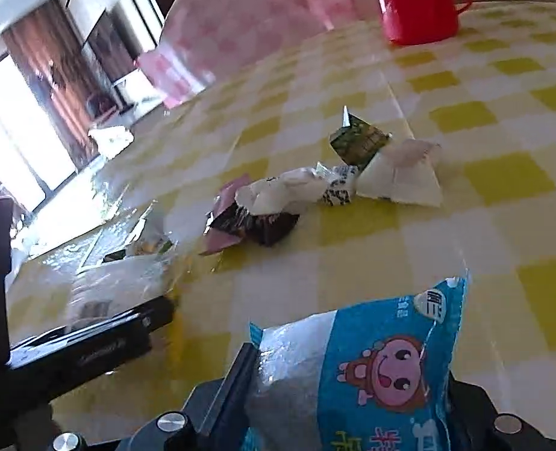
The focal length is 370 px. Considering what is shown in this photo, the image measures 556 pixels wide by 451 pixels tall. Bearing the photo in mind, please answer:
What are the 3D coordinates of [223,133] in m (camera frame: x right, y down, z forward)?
(-0.080, -0.130, 0.515)

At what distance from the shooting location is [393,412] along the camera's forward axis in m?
0.07

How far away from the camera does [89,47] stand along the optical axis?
145.70 inches

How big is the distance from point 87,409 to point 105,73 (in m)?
4.56

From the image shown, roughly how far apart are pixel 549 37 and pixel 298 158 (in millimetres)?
446

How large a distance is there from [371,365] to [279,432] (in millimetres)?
31

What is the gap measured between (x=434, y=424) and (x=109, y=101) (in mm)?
5218

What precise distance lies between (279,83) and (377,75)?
201 mm

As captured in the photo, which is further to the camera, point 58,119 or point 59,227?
point 58,119

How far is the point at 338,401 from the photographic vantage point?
8.2cm

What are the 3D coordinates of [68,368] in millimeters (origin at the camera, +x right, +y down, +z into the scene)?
(-100, 62, 142)

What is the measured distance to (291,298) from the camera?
0.22 meters

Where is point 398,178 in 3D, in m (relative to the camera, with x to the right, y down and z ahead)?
(0.078, -0.032, 0.234)

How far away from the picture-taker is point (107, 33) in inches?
121.02

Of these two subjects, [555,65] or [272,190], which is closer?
[272,190]

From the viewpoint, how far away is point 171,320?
0.767ft

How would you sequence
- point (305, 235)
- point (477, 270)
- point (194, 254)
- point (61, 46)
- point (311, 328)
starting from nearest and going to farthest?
1. point (311, 328)
2. point (477, 270)
3. point (305, 235)
4. point (194, 254)
5. point (61, 46)

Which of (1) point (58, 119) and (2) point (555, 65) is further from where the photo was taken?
(1) point (58, 119)

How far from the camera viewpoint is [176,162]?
1.651ft

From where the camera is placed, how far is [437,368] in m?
0.08

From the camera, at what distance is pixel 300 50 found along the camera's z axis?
0.80 metres

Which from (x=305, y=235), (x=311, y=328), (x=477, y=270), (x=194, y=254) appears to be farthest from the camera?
(x=194, y=254)
